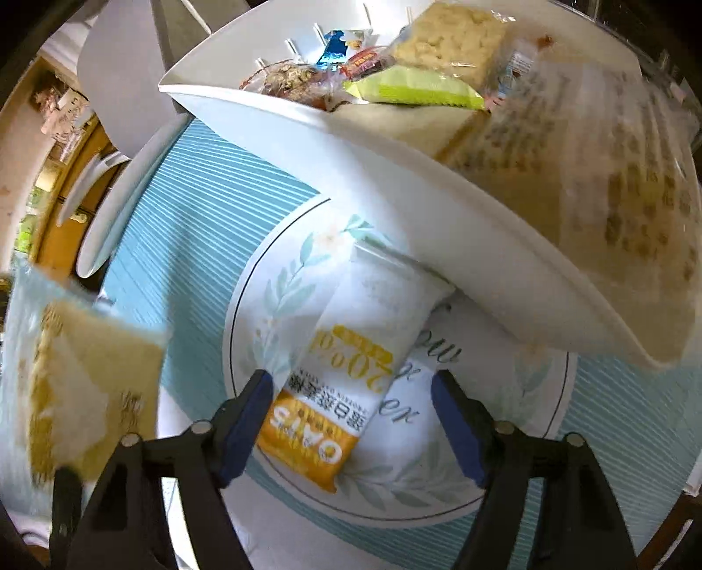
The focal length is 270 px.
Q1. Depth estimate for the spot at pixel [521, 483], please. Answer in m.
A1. 0.048 m from the camera.

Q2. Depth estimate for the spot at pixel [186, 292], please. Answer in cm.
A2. Looks like 18.1 cm.

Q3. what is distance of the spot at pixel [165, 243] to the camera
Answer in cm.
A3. About 19.9 cm.

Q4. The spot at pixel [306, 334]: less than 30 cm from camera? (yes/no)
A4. yes

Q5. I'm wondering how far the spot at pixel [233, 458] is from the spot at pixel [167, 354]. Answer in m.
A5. Just about 0.155 m.

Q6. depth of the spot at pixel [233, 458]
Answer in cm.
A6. Looks like 7.0 cm.

